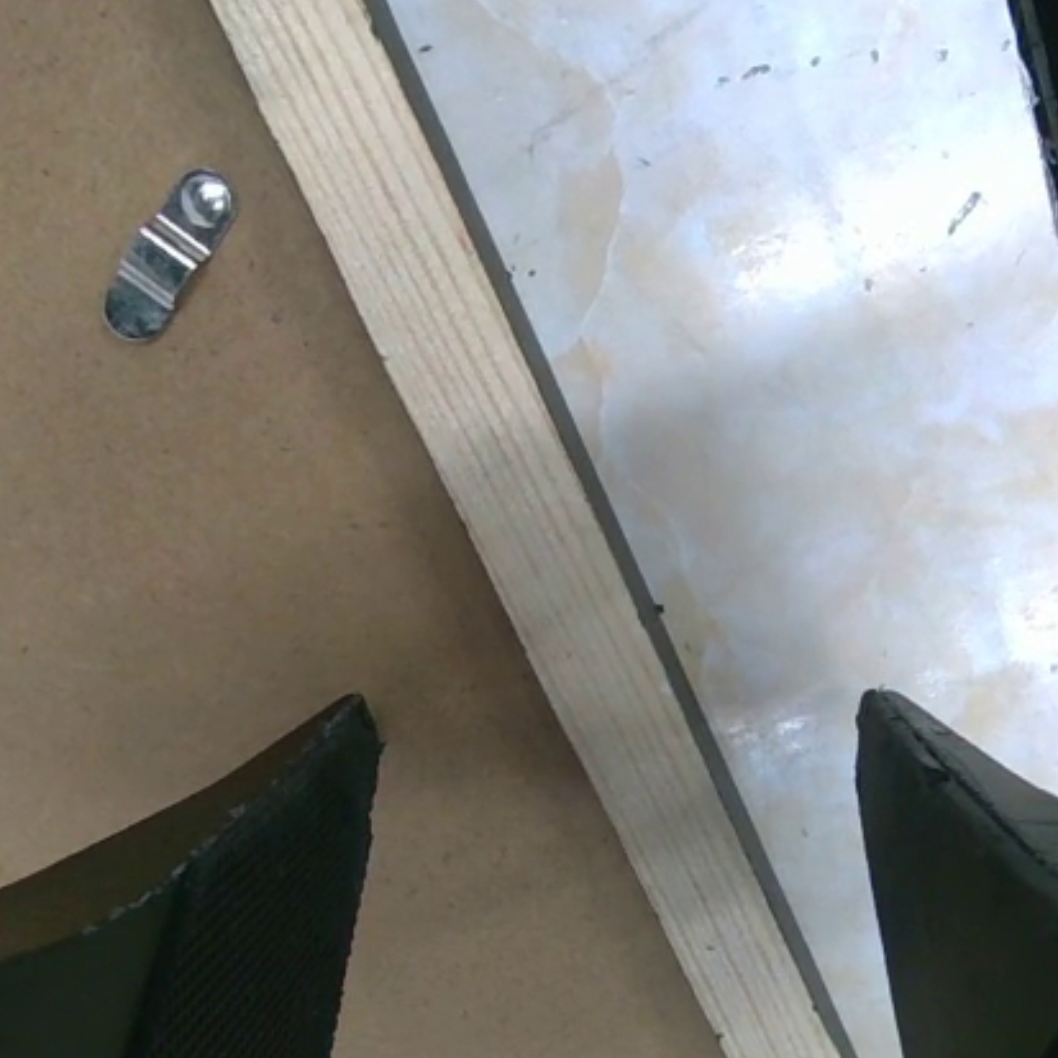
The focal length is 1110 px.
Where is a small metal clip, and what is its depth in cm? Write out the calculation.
Position in the image: (172, 244)
Edge pixels: (115, 334), (218, 175)
Size in the image = √((218 − 115)² + (334 − 175)²) = 189 px
True size ≈ 2.3 cm
Depth = focal length × true size ÷ size in the image = 1110 × 2.3 ÷ 189 = 13.5 cm
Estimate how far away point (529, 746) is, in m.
0.157
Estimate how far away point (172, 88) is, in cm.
12.7
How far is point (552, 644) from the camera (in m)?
0.139
